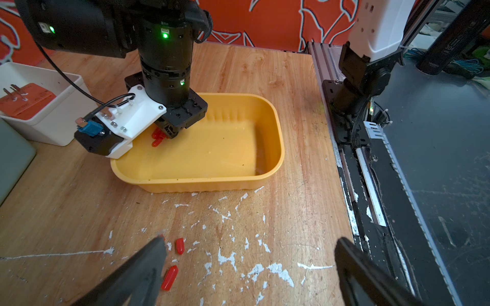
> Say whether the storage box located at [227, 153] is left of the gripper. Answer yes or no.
yes
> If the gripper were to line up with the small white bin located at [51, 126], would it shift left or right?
Should be left.
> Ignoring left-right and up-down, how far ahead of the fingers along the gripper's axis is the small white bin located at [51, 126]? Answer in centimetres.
Approximately 19.6 centimeters.
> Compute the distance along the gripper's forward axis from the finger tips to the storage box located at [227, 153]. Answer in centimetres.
Approximately 22.1 centimeters.
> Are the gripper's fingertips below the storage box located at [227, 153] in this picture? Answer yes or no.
Yes.
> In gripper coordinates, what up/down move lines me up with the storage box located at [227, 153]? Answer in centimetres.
Move the gripper 6.7 centimeters down.
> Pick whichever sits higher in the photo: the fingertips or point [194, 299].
The fingertips are higher in the photo.
